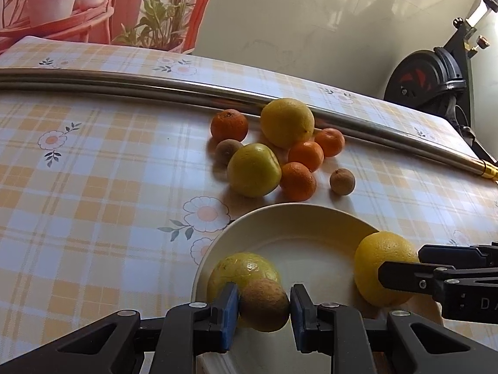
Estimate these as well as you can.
If you were moving the brown fruit @ <341, 181> instead, would you move it left or right, as the camera sees it, to put it dead centre? Answer: left
Suppose the frame gets spun around a half turn. Would the long metal pole @ <146, 87> then be to the left or right of the yellow-green fruit @ <286, 118>? Answer: right
Wiping the photo from its right edge toward its left edge, which gets reached sooner, the yellow-green fruit @ <286, 118> or the long metal pole @ <146, 87>? Answer: the yellow-green fruit
If the brown fruit @ <341, 181> were nudged away from the picture's centre line, which way would it travel, left or right? Answer: right
